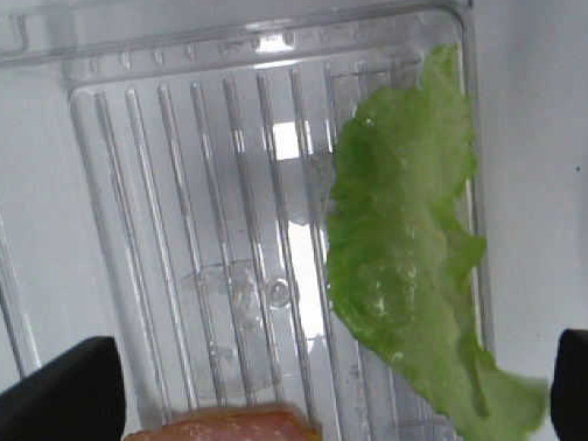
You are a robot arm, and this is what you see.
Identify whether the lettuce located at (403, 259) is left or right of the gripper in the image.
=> right
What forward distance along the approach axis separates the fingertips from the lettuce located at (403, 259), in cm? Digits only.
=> 7
